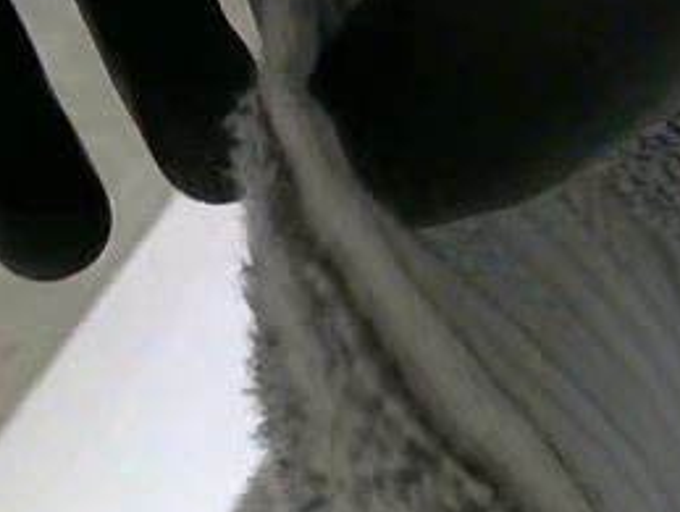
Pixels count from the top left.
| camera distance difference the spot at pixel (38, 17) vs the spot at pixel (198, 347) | 16.0 cm |
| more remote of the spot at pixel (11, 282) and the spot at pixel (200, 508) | the spot at pixel (11, 282) |
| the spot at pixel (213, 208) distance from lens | 67.8 cm |
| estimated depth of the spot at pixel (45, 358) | 72.5 cm |
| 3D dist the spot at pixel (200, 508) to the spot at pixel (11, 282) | 33.6 cm |
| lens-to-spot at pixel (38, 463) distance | 61.3 cm |
